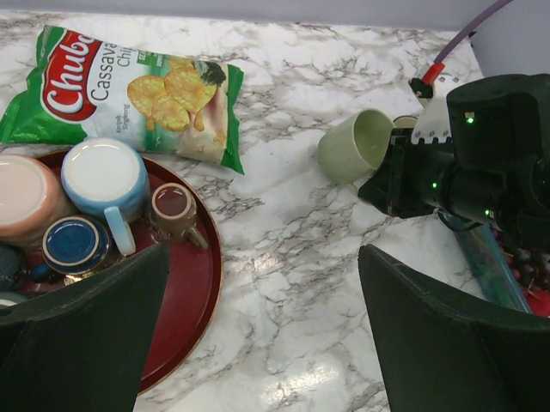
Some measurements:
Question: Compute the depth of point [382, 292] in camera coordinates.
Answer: 11.7 cm

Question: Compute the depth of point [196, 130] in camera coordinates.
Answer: 41.3 cm

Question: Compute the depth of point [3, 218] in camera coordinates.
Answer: 31.4 cm

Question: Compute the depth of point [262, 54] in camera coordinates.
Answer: 57.1 cm

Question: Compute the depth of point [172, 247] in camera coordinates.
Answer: 43.8 cm

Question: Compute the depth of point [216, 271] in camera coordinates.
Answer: 43.5 cm

